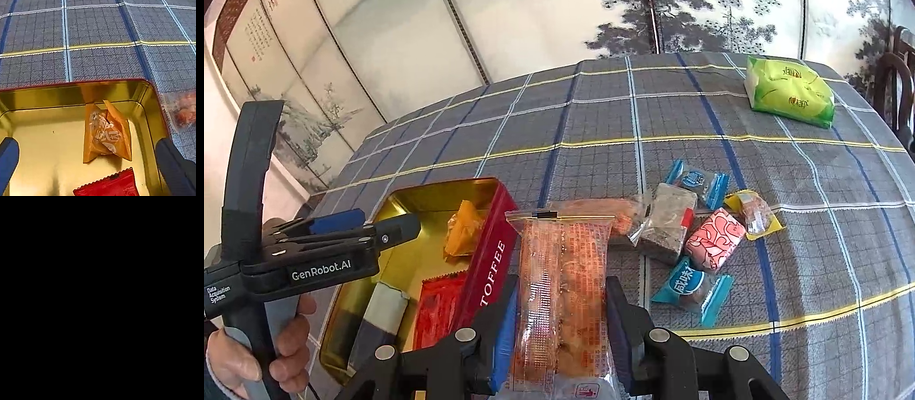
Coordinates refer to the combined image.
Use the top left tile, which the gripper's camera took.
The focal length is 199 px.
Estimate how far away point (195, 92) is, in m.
0.228
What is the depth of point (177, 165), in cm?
8.4
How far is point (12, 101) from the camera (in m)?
0.209
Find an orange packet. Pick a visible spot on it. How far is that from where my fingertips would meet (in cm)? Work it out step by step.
Where the fingertips would meet: pixel (86, 138), depth ≈ 13.1 cm
Orange packet: pixel (106, 129), depth ≈ 18.0 cm
Ahead = object depth - fingertip depth = 18.0 - 13.1 = 4.9 cm
Right of the fingertips ≈ 1.8 cm
Down from the fingertips ≈ 0.4 cm
Distance = √(ahead² + right² + down²) = √(4.9² + 1.8² + 0.4²) = 5.2 cm
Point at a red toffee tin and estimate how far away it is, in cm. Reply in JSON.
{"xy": [56, 87], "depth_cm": 19.7}
